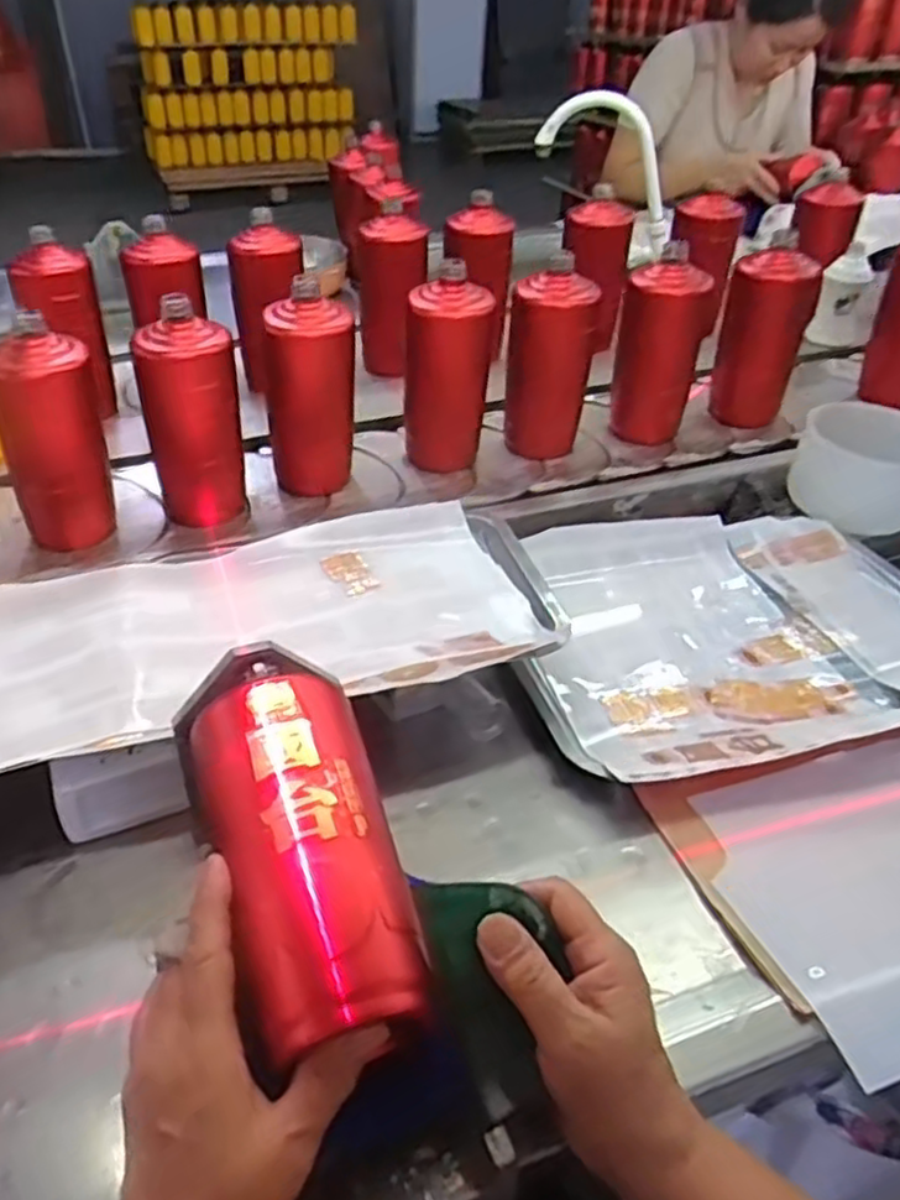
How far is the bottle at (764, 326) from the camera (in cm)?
93.0
